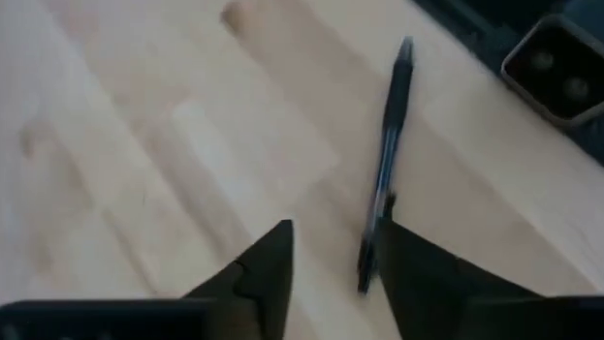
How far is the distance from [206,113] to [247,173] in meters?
0.052

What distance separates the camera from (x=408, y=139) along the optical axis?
0.179m

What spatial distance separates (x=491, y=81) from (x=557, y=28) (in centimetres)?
5.2

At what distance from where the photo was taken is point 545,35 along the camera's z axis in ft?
0.423

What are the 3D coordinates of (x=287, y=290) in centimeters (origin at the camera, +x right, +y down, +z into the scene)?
(-0.4, 3.4, 8.9)

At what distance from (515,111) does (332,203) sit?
0.368 feet

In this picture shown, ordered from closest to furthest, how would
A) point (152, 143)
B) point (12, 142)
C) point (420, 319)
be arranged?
point (420, 319) < point (152, 143) < point (12, 142)

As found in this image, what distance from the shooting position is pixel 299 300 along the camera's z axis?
0.580 feet

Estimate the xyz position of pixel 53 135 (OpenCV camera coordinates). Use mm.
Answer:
(-187, -26, 235)

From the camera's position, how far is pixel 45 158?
23.3 centimetres

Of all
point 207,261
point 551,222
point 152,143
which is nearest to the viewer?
point 551,222

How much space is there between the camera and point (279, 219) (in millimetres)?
187

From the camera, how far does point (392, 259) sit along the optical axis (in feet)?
0.289

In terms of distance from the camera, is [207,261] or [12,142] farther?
[12,142]

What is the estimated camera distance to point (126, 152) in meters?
0.218

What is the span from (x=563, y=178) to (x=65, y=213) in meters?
0.309

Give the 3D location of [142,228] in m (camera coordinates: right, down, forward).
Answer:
(-0.105, 0.038, 0.205)

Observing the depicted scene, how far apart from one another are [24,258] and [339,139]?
0.236 meters

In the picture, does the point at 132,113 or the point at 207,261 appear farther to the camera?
the point at 132,113

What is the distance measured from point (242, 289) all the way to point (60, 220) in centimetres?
22.5

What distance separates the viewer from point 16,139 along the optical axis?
0.793ft

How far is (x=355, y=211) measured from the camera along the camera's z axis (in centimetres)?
17.9

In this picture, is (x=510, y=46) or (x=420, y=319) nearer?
(x=420, y=319)
